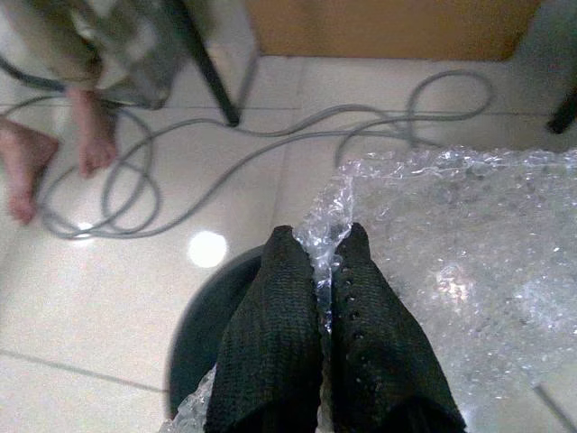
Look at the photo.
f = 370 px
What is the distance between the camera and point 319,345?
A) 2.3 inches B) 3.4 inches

A

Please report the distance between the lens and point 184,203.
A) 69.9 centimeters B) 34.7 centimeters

A

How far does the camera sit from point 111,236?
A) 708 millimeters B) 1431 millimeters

A

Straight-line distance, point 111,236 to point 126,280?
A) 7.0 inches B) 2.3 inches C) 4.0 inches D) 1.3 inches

C

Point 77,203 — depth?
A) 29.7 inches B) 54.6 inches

A

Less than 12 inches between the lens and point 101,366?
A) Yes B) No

B

